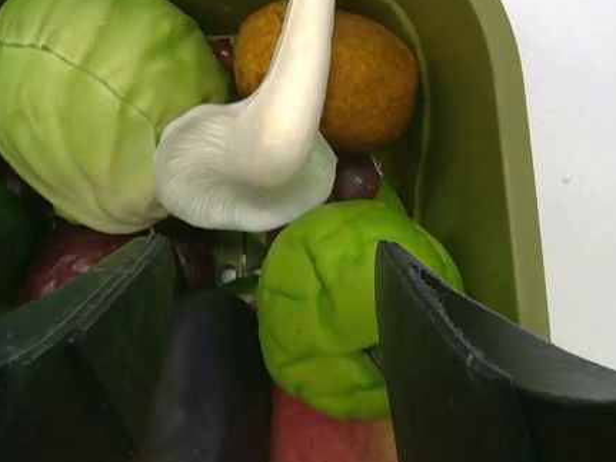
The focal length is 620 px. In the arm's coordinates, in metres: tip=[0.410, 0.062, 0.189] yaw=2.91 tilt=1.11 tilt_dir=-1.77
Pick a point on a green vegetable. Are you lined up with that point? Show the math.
Green vegetable: at (318, 271)
Where the gripper would land if lowered vertically: (283, 264)
Gap right in the image ≈ 0.011 m
Gap up in the image ≈ -0.003 m
Image right, in the arm's axes = (cos(yaw), sin(yaw)) = (cos(2.91), sin(2.91)) = (-0.973, 0.230)
Image up, in the arm's axes = (-sin(yaw), cos(yaw)) = (-0.230, -0.973)
Move = gap right × image right + gap up × image up = 0.011 × (-0.973, 0.230) + (-0.003) × (-0.230, -0.973) = (-0.010, 0.005) m
New position = tip + move = (0.410, 0.062) + (-0.010, 0.005) = (0.400, 0.067) m
Distance to move = √((-0.010)² + 0.005²) = 0.011 m
Lined up (within 0.02 m)? 0.011 < 0.02, so yes
